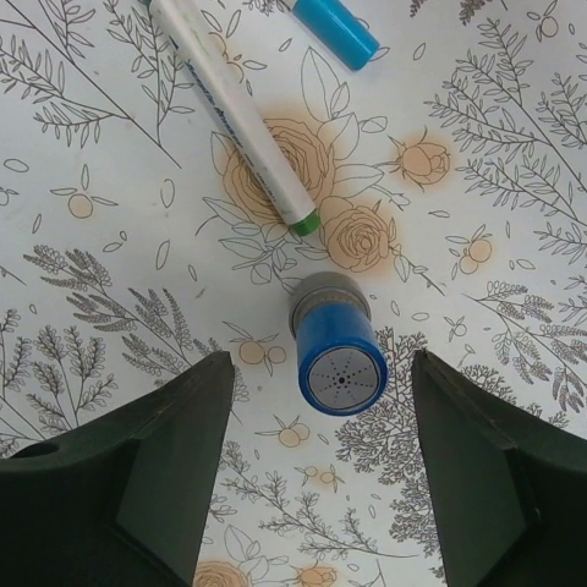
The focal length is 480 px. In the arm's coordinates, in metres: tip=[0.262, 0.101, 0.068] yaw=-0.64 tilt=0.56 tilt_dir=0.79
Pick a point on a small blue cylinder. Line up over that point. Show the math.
Small blue cylinder: pixel (338, 349)
Going straight down, the gripper lands at: (321, 360)
Gap right in the picture ≈ 0.004 m
Gap up in the picture ≈ 0.006 m
Picture right, in the arm's axes = (cos(yaw), sin(yaw)) = (cos(-0.64), sin(-0.64)) = (0.802, -0.597)
Picture up, in the arm's axes = (-sin(yaw), cos(yaw)) = (0.597, 0.802)
Move = gap right * picture right + gap up * picture up = 0.004 * (0.802, -0.597) + 0.006 * (0.597, 0.802) = (0.007, 0.002) m
New position = tip + move = (0.262, 0.101) + (0.007, 0.002) = (0.269, 0.103) m
Length of the move = sqrt(0.007^2 + 0.002^2) = 0.007 m
Already lined up (within 0.02 m)? 0.007 < 0.02, so yes
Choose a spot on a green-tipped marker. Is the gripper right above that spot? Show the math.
Green-tipped marker: pixel (240, 116)
Going straight down, the gripper lands at: (321, 360)
Gap right in the picture ≈ -0.025 m
Gap up in the picture ≈ 0.072 m
Picture right, in the arm's axes = (cos(yaw), sin(yaw)) = (cos(-0.64), sin(-0.64)) = (0.802, -0.597)
Picture up, in the arm's axes = (-sin(yaw), cos(yaw)) = (0.597, 0.802)
Move = gap right * picture right + gap up * picture up = -0.025 * (0.802, -0.597) + 0.072 * (0.597, 0.802) = (0.023, 0.073) m
New position = tip + move = (0.262, 0.101) + (0.023, 0.073) = (0.285, 0.174) m
Length of the move = sqrt(0.023^2 + 0.073^2) = 0.077 m
Lined up (within 0.02 m)? 0.077 >= 0.02, so no
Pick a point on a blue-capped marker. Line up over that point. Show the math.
Blue-capped marker: pixel (335, 27)
Going straight down, the gripper lands at: (321, 360)
Gap right in the picture ≈ 0.008 m
Gap up in the picture ≈ 0.101 m
Picture right, in the arm's axes = (cos(yaw), sin(yaw)) = (cos(-0.64), sin(-0.64)) = (0.802, -0.597)
Picture up, in the arm's axes = (-sin(yaw), cos(yaw)) = (0.597, 0.802)
Move = gap right * picture right + gap up * picture up = 0.008 * (0.802, -0.597) + 0.101 * (0.597, 0.802) = (0.067, 0.076) m
New position = tip + move = (0.262, 0.101) + (0.067, 0.076) = (0.329, 0.177) m
Length of the move = sqrt(0.067^2 + 0.076^2) = 0.101 m
Already lined up (within 0.02 m)? 0.101 >= 0.02, so no
